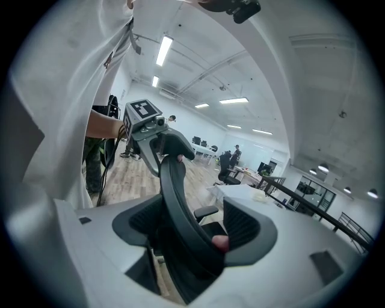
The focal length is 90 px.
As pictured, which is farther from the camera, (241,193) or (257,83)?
(257,83)

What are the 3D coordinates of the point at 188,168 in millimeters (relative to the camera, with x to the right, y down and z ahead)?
(-204, 526, 3098)

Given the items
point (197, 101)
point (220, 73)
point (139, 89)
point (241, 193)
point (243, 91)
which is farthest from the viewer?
point (197, 101)

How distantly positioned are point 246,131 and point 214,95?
10.194 ft

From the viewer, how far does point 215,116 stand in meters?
5.892

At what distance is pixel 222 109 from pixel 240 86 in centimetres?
275.2

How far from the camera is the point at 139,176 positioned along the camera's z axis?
5.377ft

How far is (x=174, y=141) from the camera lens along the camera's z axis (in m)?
0.248

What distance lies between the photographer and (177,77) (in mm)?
3163

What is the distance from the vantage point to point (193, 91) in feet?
14.376

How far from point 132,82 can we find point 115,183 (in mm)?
5290

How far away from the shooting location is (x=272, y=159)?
4.341 metres

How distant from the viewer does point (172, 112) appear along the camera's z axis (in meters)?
4.903

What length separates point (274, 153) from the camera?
4.317 m

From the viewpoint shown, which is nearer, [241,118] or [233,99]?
[233,99]

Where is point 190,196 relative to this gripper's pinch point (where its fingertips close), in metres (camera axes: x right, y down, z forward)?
(-0.063, 0.817, 1.610)

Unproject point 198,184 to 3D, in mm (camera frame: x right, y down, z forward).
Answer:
(129, 817, 2331)

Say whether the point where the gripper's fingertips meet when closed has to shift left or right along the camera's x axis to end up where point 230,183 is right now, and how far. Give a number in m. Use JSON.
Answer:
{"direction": "right", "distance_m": 0.903}

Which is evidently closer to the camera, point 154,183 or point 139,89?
point 154,183

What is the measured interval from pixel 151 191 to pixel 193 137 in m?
4.701

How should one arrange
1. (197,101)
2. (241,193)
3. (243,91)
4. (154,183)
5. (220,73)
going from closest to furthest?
(241,193) → (154,183) → (220,73) → (243,91) → (197,101)

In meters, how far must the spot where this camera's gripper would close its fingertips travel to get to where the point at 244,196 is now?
1.084

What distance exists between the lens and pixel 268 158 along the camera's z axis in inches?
174.67

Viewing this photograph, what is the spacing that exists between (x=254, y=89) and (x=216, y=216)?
3.943 m

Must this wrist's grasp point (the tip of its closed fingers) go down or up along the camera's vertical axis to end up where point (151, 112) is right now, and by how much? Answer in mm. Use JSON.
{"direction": "up", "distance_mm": 163}

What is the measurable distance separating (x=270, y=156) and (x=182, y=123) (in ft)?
18.220

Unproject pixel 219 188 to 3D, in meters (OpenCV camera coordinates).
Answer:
(0.280, 0.373, 0.930)
